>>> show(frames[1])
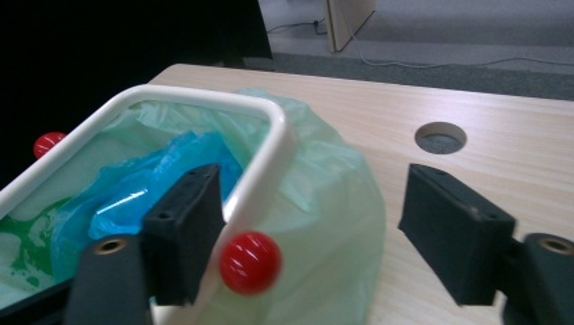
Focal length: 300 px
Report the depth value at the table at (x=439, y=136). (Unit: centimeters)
about 32.8 centimetres
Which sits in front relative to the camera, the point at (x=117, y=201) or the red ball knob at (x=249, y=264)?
the red ball knob at (x=249, y=264)
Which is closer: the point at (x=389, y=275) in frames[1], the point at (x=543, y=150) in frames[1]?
the point at (x=389, y=275) in frames[1]
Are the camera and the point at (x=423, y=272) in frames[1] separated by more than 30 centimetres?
no
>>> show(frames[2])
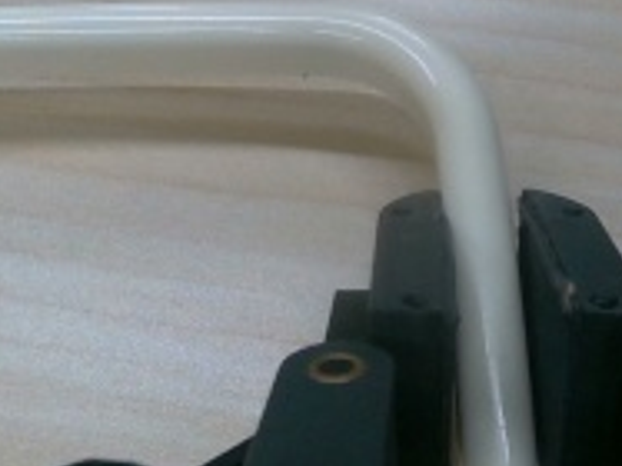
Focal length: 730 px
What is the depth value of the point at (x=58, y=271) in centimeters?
about 12.7 centimetres
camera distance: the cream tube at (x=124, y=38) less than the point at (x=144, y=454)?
no
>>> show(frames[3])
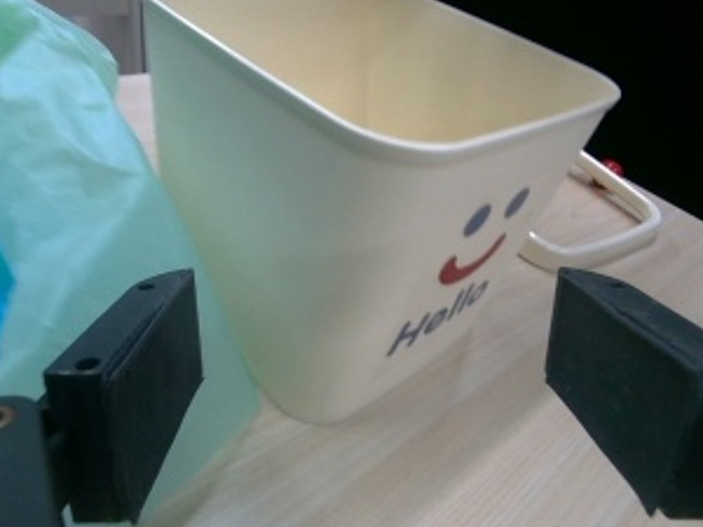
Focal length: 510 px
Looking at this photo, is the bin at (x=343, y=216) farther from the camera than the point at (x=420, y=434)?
no
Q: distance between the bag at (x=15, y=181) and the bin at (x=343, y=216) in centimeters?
about 9.2 centimetres
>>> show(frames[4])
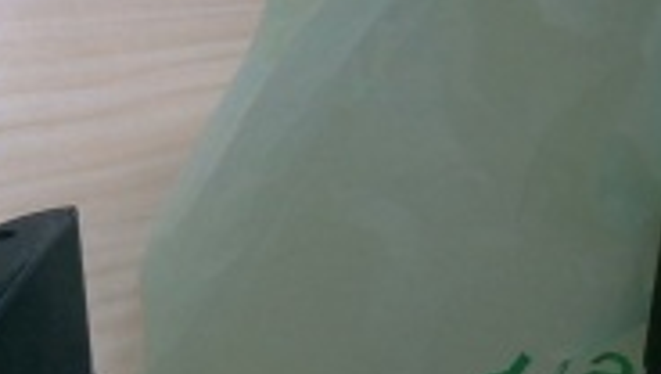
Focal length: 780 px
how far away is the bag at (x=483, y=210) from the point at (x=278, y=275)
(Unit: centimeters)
about 2.8 centimetres
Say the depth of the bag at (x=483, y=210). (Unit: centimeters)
about 9.4 centimetres
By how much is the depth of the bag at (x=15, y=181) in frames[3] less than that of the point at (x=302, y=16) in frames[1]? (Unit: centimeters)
205.7 centimetres
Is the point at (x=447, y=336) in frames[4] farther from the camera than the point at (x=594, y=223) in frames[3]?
no
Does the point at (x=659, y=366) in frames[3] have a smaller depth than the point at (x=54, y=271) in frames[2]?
yes
